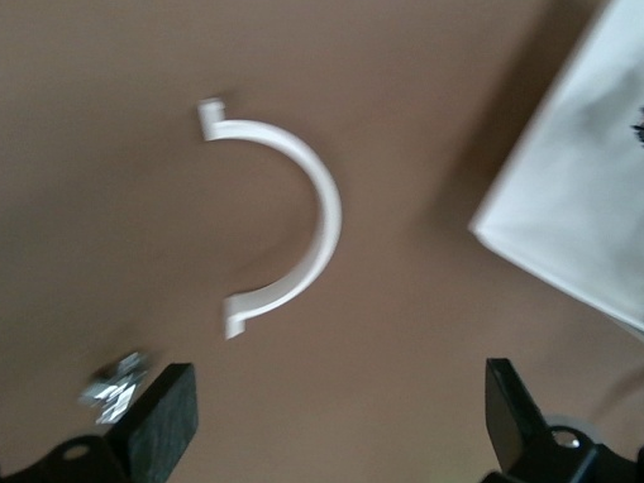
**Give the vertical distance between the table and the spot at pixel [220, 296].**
0.0 cm

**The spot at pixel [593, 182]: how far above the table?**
5.4 cm

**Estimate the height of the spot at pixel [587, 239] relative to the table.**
5.8 cm

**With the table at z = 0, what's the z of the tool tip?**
25.1 cm

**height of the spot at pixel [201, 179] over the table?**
0.0 cm

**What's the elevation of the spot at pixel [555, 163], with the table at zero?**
4.7 cm

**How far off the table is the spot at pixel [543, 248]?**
5.2 cm

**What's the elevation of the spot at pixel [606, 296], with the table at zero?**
7.5 cm

